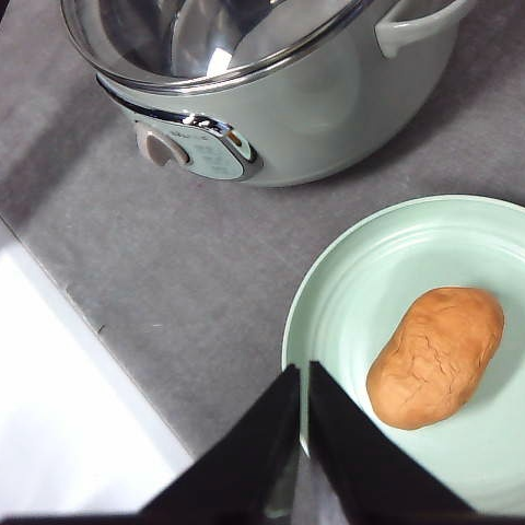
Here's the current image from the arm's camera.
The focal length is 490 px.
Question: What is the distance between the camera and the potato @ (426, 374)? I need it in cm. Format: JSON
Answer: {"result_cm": 25.8}

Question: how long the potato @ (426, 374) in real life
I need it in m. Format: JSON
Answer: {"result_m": 0.088}

